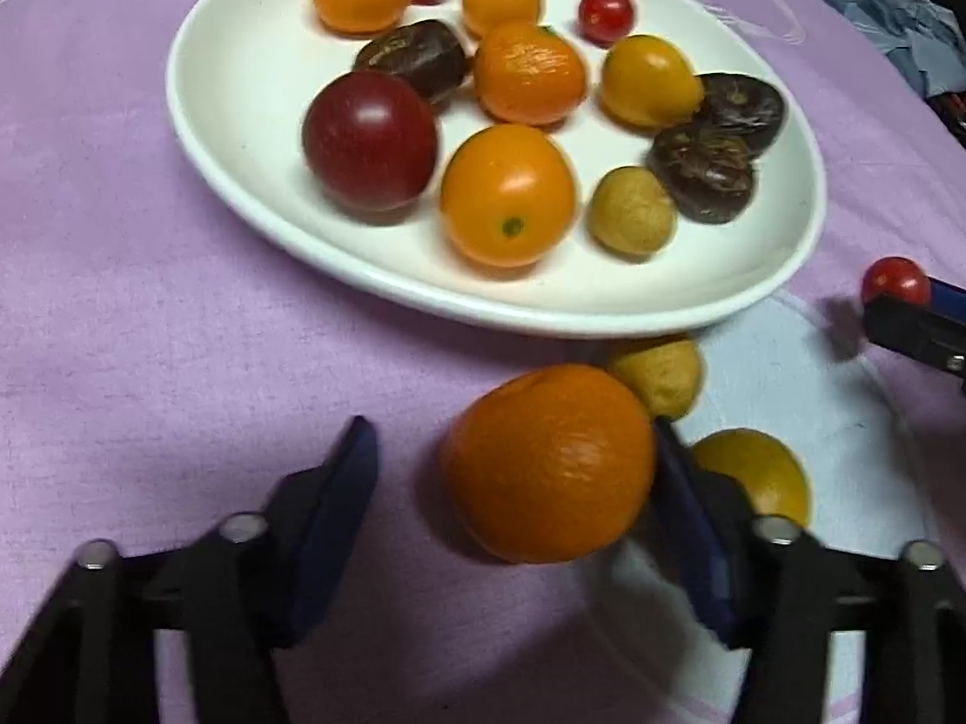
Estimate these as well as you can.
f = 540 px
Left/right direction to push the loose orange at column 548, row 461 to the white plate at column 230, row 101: left.
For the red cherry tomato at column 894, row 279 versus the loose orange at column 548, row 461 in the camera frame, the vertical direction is up.
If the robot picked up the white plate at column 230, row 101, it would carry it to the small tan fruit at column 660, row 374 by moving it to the right in the frame.
